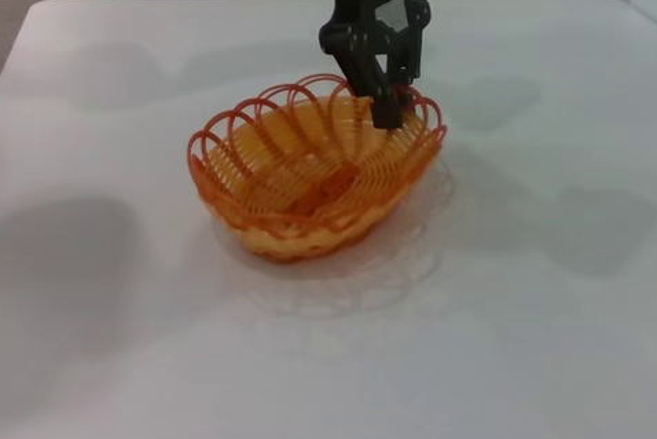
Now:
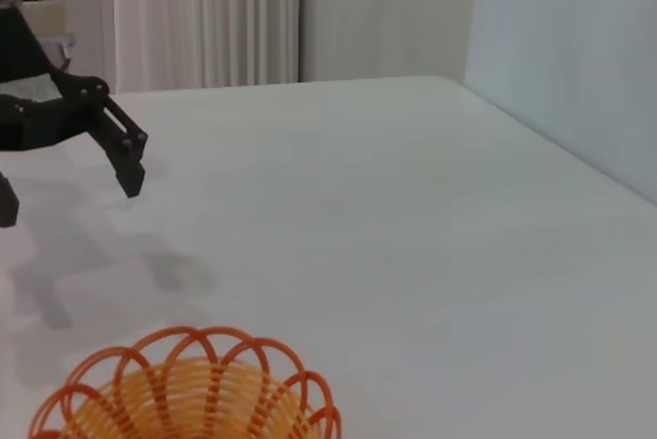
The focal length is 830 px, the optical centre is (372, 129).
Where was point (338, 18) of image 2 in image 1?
out of view
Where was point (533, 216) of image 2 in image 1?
out of view
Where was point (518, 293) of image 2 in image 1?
out of view
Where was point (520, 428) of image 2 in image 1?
out of view
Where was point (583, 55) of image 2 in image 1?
out of view
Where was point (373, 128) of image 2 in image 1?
[523, 47]
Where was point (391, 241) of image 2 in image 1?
[538, 171]
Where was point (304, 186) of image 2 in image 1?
[447, 105]
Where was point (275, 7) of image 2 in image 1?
out of view
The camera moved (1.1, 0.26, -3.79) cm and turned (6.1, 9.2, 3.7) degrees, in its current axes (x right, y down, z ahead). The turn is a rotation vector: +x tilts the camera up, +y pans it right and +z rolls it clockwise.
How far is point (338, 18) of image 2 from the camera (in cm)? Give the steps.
Same point in image 1: out of view, so can't triangulate
Estimated depth ≈ 153.4 cm
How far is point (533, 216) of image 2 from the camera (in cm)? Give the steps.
Same point in image 1: out of view, so can't triangulate
Estimated depth ≈ 62.8 cm
